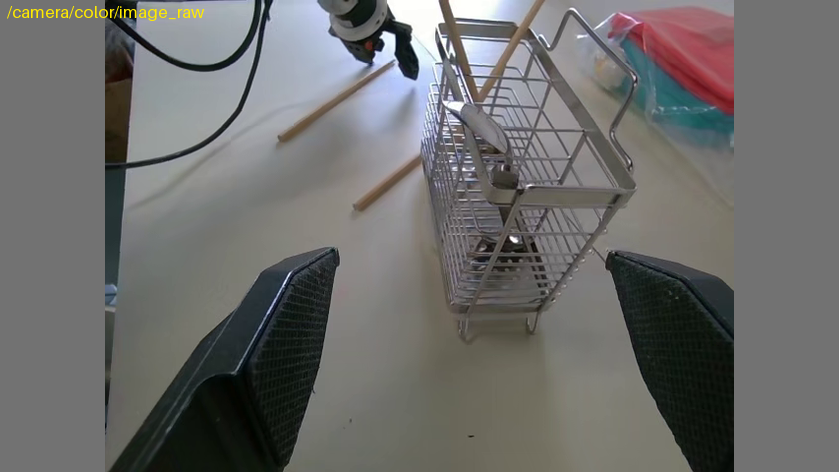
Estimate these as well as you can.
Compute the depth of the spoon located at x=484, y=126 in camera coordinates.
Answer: 20.2 centimetres
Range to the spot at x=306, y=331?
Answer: 7.8 centimetres
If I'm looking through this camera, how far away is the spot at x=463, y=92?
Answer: 24.0 centimetres
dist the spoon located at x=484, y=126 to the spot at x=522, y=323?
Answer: 16.7 centimetres
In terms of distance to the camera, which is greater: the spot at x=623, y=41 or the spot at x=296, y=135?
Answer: the spot at x=623, y=41
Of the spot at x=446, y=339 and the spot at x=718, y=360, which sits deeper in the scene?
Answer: the spot at x=446, y=339
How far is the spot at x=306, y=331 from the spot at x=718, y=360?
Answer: 7.4 centimetres
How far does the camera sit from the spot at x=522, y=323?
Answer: 30.2 centimetres
